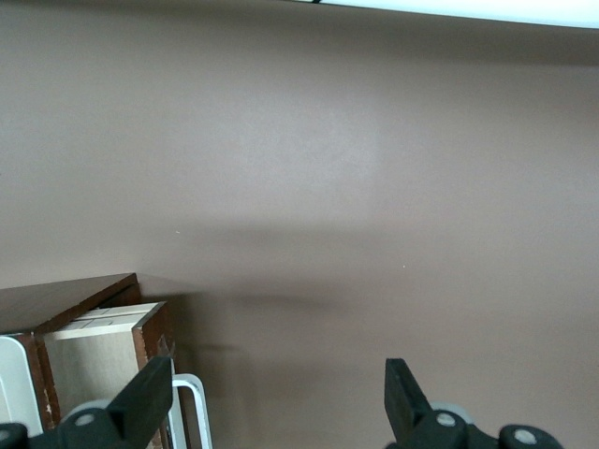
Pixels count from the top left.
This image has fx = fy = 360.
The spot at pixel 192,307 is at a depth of 21.1 in.
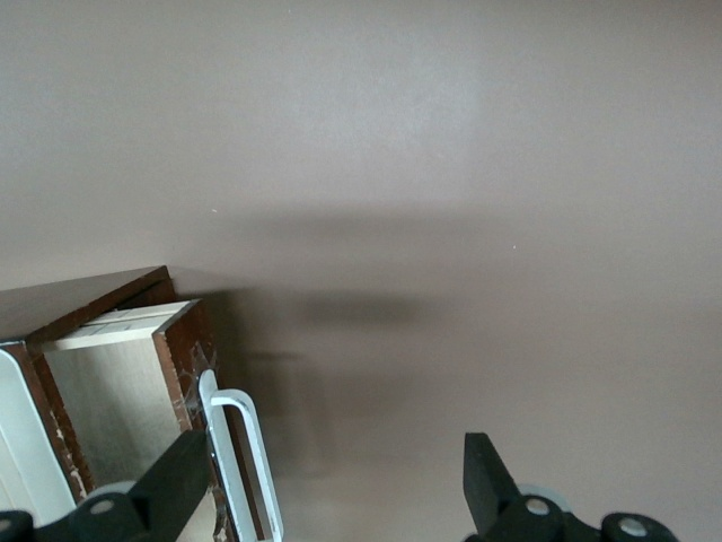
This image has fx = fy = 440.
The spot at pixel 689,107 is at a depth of 17.2 in.
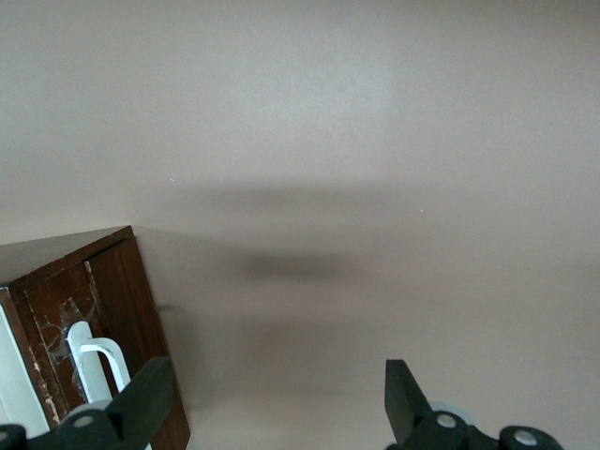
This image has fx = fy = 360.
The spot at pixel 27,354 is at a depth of 12.0 in.
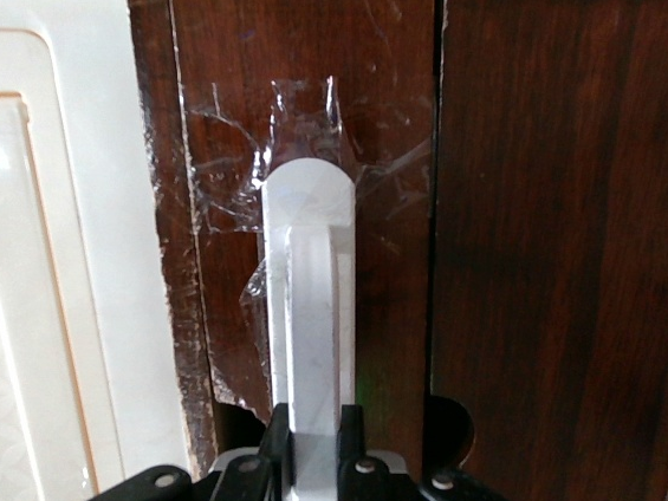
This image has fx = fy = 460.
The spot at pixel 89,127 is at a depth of 6.2 in.
